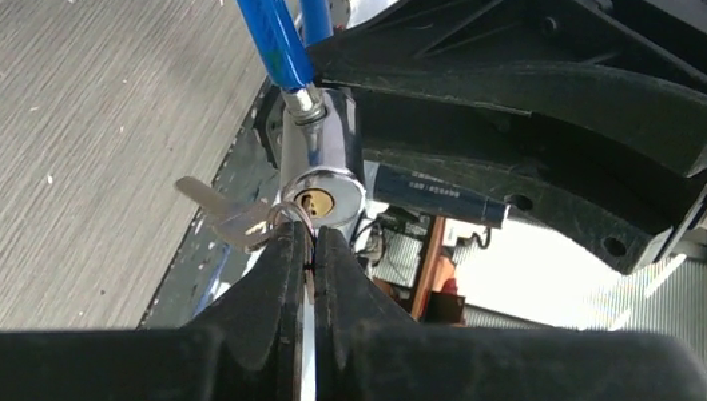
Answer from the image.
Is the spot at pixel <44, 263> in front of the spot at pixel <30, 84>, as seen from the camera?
Nope
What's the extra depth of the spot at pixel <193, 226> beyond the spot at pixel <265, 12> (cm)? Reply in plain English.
I'd say 23.0 cm.
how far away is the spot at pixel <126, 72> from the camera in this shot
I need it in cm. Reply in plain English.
About 26.8 cm.
